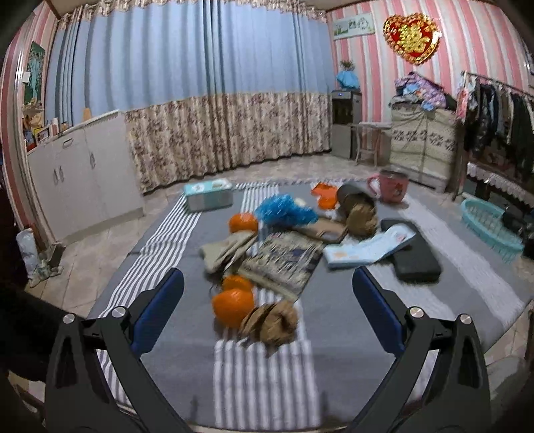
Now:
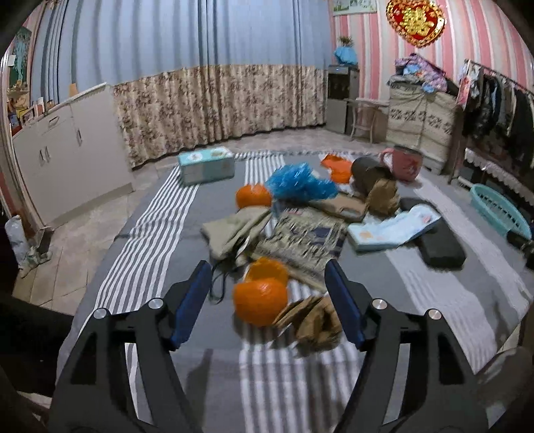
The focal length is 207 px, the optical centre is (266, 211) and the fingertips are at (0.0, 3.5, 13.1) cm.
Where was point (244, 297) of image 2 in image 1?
[220, 302]
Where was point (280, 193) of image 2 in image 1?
[267, 220]
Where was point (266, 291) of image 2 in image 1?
[237, 298]
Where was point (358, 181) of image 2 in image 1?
[342, 206]
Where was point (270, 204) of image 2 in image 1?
[257, 229]
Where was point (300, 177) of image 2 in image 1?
[283, 206]
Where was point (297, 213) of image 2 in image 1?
[280, 236]
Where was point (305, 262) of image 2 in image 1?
[279, 276]
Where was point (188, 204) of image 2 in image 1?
[191, 228]
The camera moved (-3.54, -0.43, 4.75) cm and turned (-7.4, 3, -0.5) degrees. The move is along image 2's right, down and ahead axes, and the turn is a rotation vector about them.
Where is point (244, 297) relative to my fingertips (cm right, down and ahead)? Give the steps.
Match in image 1: (220, 302)
Lens distortion: too large to triangulate
Depth ~ 13.6 cm
Right of the camera ~ -1.6 cm
Down from the camera ~ 6.1 cm
Offset = (right, down, depth) - fingertips = (-1.6, 6.1, 13.6) - (0.0, 3.5, 13.1) = (-1.6, 2.6, 0.5) cm
Would closing now pinch that exact spot? no
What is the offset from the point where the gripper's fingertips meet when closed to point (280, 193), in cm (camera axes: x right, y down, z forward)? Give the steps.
Match in image 1: (267, 220)
Lens distortion: small
Corrected for the turn = (267, 220) rotated by (7.4, -3, 0.5) degrees = (256, 193)
Disparity in x = 256 - 280 = -24 px
Pixels from centre = 256 - 266 = -10 px
Depth = (focal length * move right - pixels from centre * move ahead) / disparity = (207 * (-3.54) - (-10) * 4.75) / (-24) = (-732.78 - (-47.5)) / (-24) = -685.28 / (-24) = 28.6 cm
Right of the camera = (x - centre x) * depth / focal length = (280 - 266) * 28.6 / 207 = 1.9 cm
Down from the camera = (y - centre y) * depth / focal length = (193 - 211) * 28.6 / 207 = -2.5 cm
Offset = (right, down, depth) - fingertips = (1.9, -2.5, 28.6) - (0.0, 3.5, 13.1) = (1.9, -6.0, 15.5) cm
Would closing now pinch that exact spot? no
